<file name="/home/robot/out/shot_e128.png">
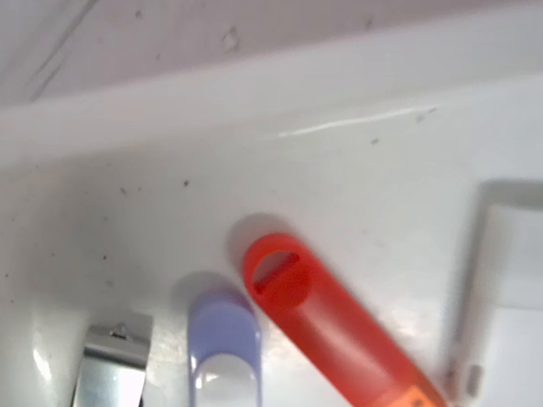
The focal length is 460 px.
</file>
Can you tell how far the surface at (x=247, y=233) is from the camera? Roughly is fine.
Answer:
Along the camera's viewing axis, the surface at (x=247, y=233) is 117mm out.
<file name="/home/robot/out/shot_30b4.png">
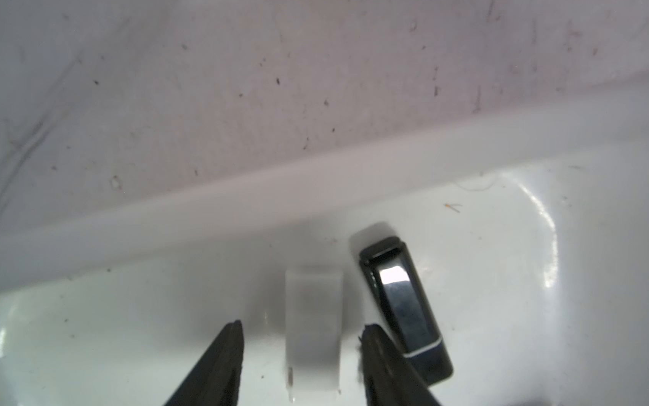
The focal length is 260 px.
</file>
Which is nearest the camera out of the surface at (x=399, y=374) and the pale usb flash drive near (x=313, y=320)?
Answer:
Of the surface at (x=399, y=374) and the pale usb flash drive near (x=313, y=320), the camera is closer to the surface at (x=399, y=374).
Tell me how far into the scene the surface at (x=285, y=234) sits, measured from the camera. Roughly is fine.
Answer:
In camera coordinates, the surface at (x=285, y=234) has a depth of 95mm.
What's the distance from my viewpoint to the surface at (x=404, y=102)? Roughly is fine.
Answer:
The distance from the camera to the surface at (x=404, y=102) is 91mm.
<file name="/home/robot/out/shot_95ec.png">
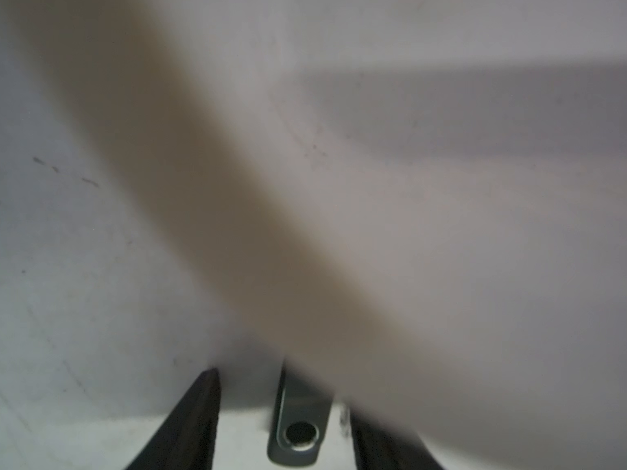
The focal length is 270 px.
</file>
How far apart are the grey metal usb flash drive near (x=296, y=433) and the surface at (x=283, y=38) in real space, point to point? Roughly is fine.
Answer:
The grey metal usb flash drive near (x=296, y=433) and the surface at (x=283, y=38) sit about 113mm from each other.
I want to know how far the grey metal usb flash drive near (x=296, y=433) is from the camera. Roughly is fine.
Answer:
The picture puts the grey metal usb flash drive near (x=296, y=433) at a depth of 96mm.
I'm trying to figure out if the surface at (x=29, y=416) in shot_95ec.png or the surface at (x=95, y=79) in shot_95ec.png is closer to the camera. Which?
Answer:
The surface at (x=29, y=416) in shot_95ec.png and the surface at (x=95, y=79) in shot_95ec.png differ in depth, and the closer of them is the surface at (x=95, y=79) in shot_95ec.png.
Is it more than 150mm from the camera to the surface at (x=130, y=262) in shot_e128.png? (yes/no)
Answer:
no
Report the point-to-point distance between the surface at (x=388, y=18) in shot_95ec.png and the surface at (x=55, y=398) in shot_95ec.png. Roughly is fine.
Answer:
The surface at (x=388, y=18) in shot_95ec.png and the surface at (x=55, y=398) in shot_95ec.png sit about 150mm from each other.
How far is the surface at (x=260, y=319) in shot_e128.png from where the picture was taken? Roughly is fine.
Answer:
The surface at (x=260, y=319) in shot_e128.png lies at roughly 124mm from the camera.
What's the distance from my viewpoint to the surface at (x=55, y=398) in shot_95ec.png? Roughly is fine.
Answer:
The surface at (x=55, y=398) in shot_95ec.png is at a depth of 89mm.
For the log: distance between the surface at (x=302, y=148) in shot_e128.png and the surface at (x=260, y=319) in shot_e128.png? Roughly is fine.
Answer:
Between the surface at (x=302, y=148) in shot_e128.png and the surface at (x=260, y=319) in shot_e128.png, the distance is 43mm.
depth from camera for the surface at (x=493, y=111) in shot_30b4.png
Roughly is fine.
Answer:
In camera coordinates, the surface at (x=493, y=111) in shot_30b4.png has a depth of 94mm.
